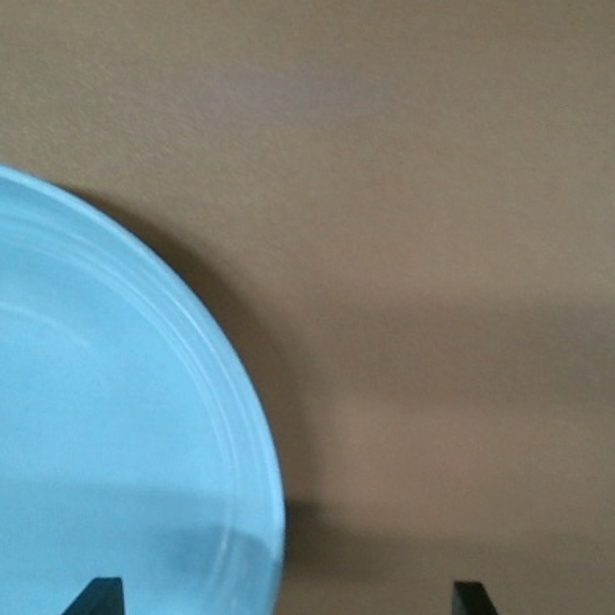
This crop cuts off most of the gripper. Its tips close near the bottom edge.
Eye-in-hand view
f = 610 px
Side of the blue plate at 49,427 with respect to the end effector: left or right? left
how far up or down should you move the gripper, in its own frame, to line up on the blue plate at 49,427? up by 0.043 m
